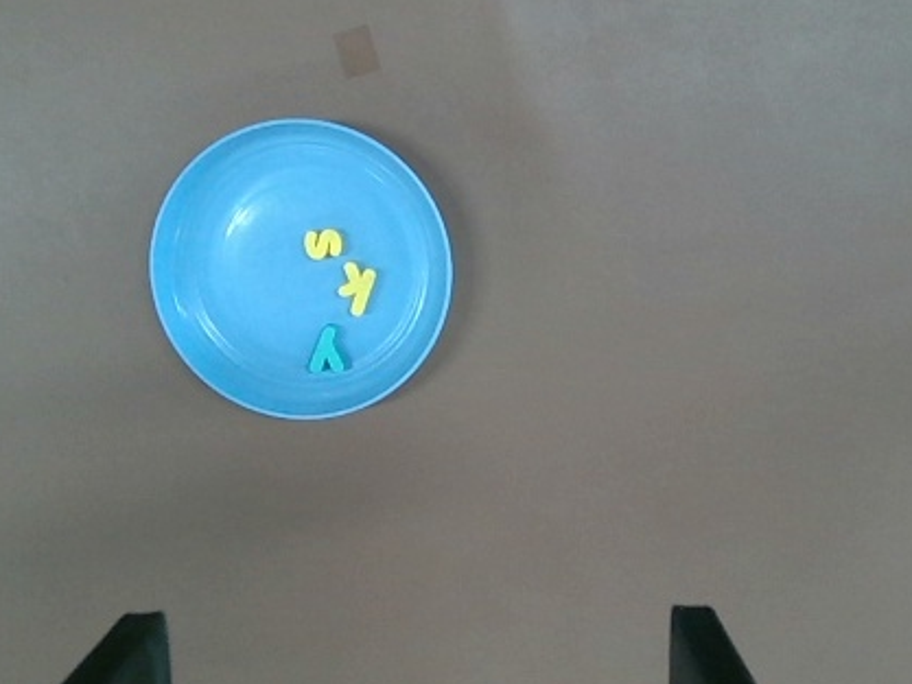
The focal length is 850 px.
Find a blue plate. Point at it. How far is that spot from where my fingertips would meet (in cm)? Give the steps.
Where the fingertips would meet: pixel (423, 624), depth ≈ 16.4 cm
Blue plate: pixel (259, 317), depth ≈ 57.7 cm
Ahead = object depth - fingertip depth = 57.7 - 16.4 = 41.3 cm
Right of the fingertips ≈ -13.8 cm
Down from the fingertips ≈ -5.3 cm
Total distance = √(ahead² + right² + down²) = √(41.3² + (-13.8)² + (-5.3)²) = 43.9 cm
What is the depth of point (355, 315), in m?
0.576
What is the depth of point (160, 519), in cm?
60.6
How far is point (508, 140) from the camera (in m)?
0.564
